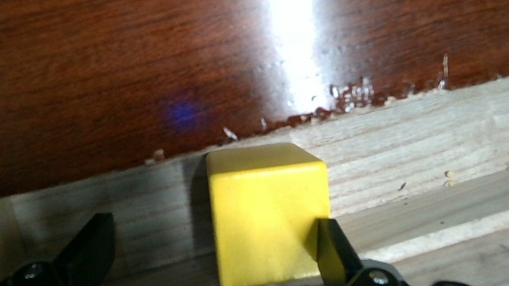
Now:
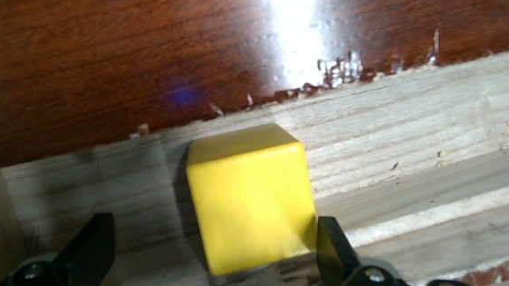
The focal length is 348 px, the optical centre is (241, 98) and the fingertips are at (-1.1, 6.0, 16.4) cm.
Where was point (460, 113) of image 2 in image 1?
[465, 132]
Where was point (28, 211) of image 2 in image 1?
[34, 234]
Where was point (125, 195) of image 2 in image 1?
[133, 218]
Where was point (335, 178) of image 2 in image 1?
[343, 199]
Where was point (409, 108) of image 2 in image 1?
[415, 128]
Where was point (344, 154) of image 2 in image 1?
[351, 175]
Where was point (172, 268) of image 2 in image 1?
out of view
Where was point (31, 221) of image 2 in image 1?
[38, 245]
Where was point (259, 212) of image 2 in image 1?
[277, 227]
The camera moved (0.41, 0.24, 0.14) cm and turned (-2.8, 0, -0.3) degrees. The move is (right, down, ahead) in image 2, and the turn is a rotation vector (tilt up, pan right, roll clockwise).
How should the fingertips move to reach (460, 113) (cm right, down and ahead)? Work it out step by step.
Match in image 1: (465, 132)
Lens distortion: small
With the camera's turn undone = (465, 132) rotated by (2.8, 0, 0.3) degrees = (464, 116)
Disparity in x = 464 - 460 = 4 px, too small to triangulate
Depth ~ 20.4 cm
Right of the camera ~ 13.0 cm
Down from the camera ~ 0.9 cm
From the fingertips = (right, down, depth) - fingertips = (13.0, 0.9, 20.4) - (-1.1, 6.0, 16.4) = (14.1, -5.1, 4.0) cm
Between the fingers? no
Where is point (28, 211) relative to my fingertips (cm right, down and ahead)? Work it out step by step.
Match in image 1: (34, 234)
Lens distortion: small
With the camera's turn undone = (34, 234) rotated by (2.8, 0, 0.3) degrees = (37, 214)
Disparity in x = 37 - 28 = 9 px, too small to triangulate
Depth ~ 18.0 cm
Right of the camera ~ -11.2 cm
Down from the camera ~ 5.9 cm
From the fingertips = (right, down, depth) - fingertips = (-11.2, 5.9, 18.0) - (-1.1, 6.0, 16.4) = (-10.1, -0.1, 1.6) cm
Between the fingers? no
